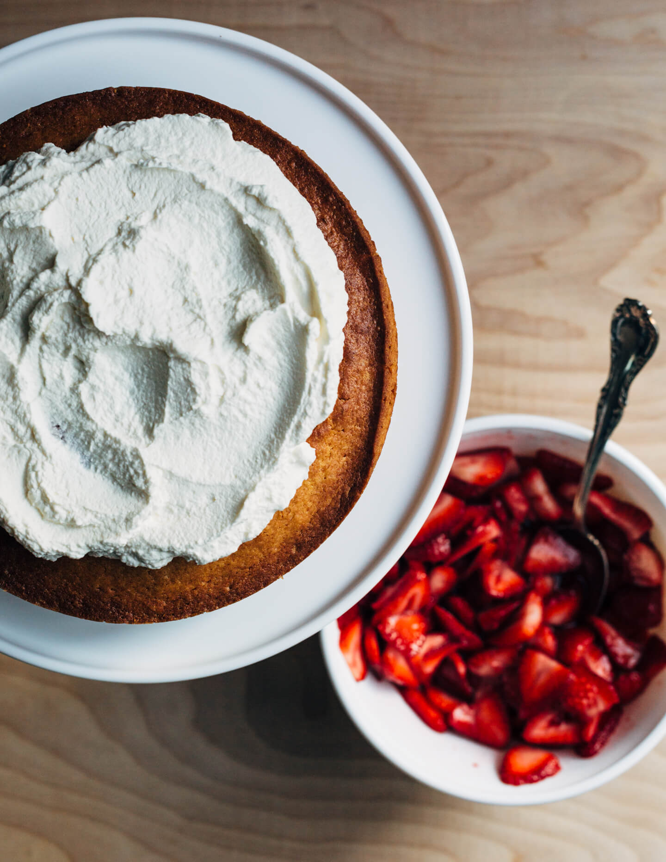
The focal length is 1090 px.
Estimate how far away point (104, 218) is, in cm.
39.9
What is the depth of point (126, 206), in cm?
40.0
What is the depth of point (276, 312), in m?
0.395
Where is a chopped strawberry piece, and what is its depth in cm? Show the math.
Pixel: (481, 466)
Endpoints: (451, 473), (512, 457)
Size in pixels = √((512 − 451)² + (473 − 457)²) = 63 px
Actual size ≈ 3.0 cm
Depth = focal length × actual size / size in pixels = 1090 × 3.0 / 63 = 51.9 cm
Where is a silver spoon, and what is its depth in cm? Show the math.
Pixel: (608, 415)
Endpoints: (585, 609), (634, 299)
Size in pixels = √((634 − 585)² + (609 − 299)²) = 314 px
Actual size ≈ 14.1 cm
Depth = focal length × actual size / size in pixels = 1090 × 14.1 / 314 = 48.9 cm
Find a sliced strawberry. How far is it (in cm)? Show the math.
Pixel: (566, 470)
Endpoints: (535, 457), (610, 486)
Size in pixels = √((610 − 535)² + (486 − 457)²) = 80 px
Actual size ≈ 3.8 cm
Depth = focal length × actual size / size in pixels = 1090 × 3.8 / 80 = 51.8 cm
